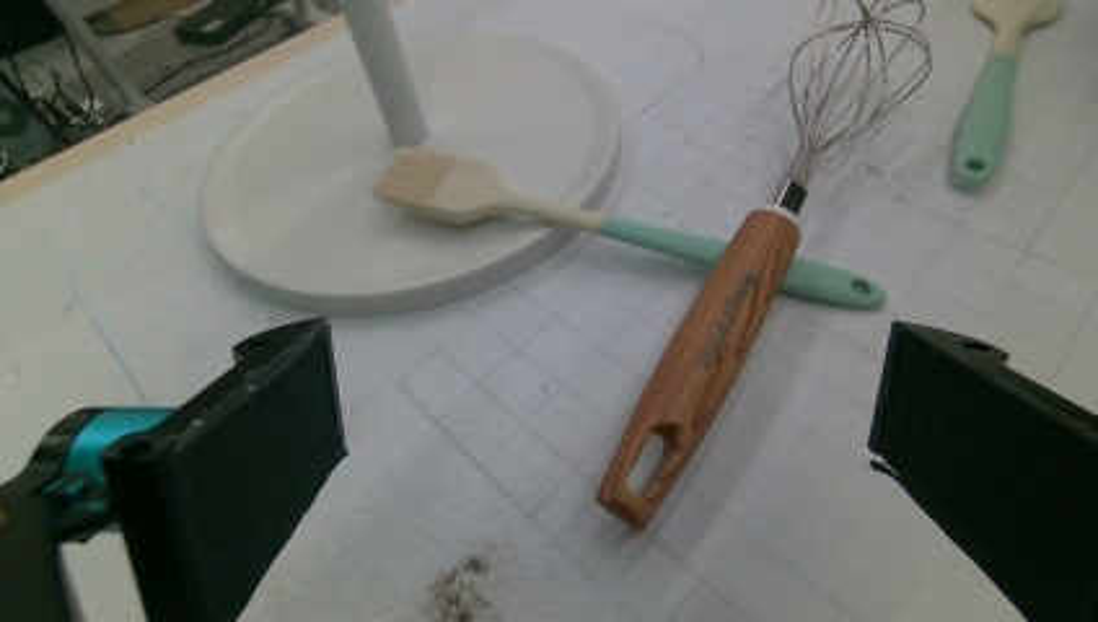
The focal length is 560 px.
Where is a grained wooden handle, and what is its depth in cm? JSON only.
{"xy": [692, 382], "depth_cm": 16.7}
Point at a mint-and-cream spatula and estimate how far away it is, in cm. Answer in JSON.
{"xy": [1000, 66], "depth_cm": 27.8}
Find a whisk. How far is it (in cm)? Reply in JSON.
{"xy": [858, 66], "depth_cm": 29.7}
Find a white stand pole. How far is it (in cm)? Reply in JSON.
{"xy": [402, 112], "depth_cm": 26.3}
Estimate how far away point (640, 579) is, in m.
0.158
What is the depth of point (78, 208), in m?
0.296
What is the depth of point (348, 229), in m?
0.245
